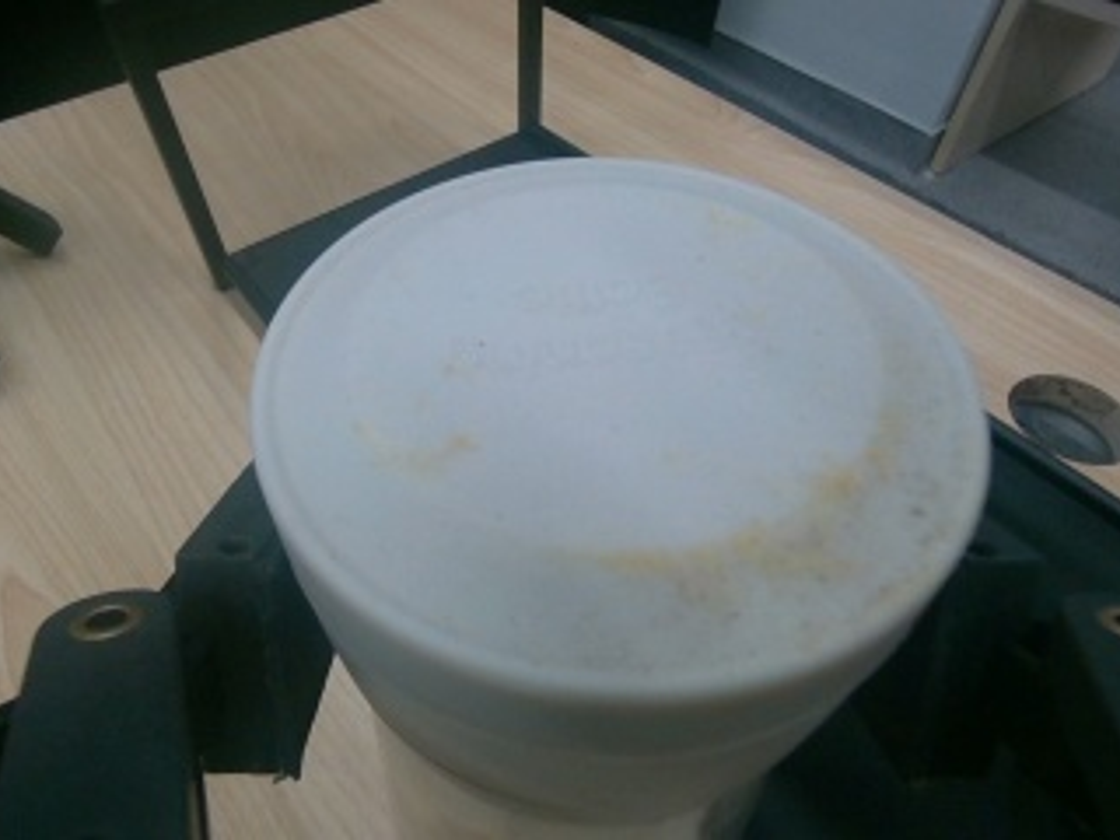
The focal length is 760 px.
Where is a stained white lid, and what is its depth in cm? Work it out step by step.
Location: (617, 421)
Edge pixels: (253, 425), (985, 425)
Apparent size = 985 − 253 = 732 px
Actual size ≈ 6.2 cm
Distance from the camera = focal length × actual size / apparent size = 760 × 6.2 / 732 = 6.4 cm
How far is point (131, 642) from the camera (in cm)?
6.5
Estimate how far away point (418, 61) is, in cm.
51.4
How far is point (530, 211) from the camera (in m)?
0.082
